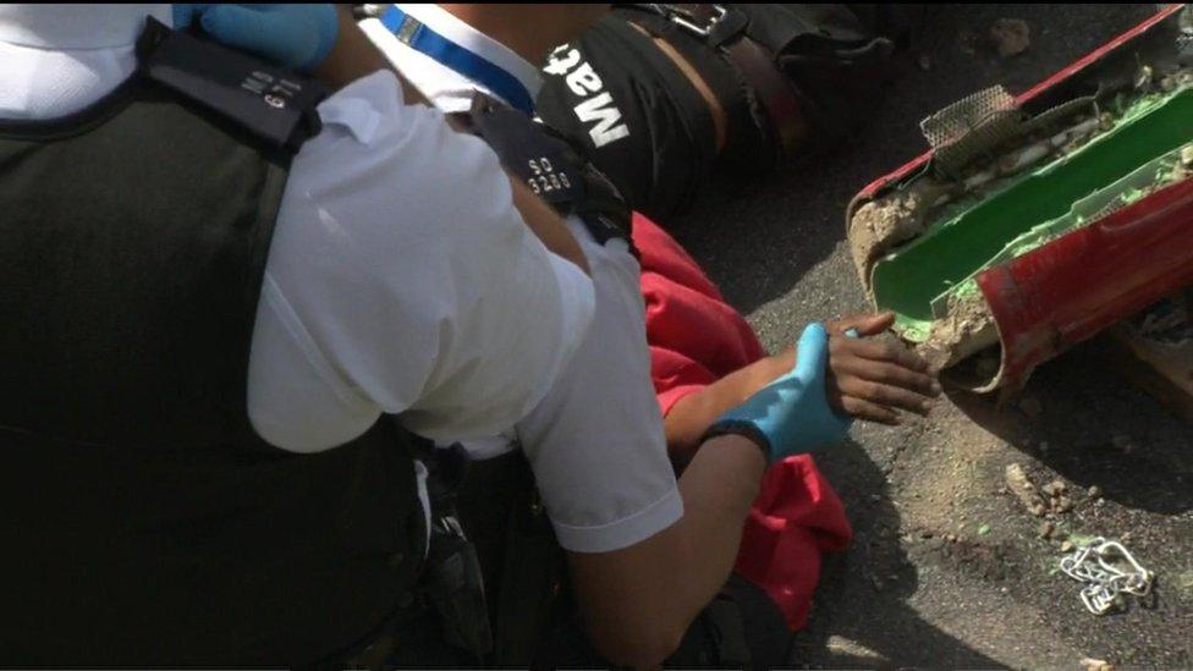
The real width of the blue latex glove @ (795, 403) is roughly 0.09 metres.
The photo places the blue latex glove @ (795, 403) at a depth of 2.05 metres.
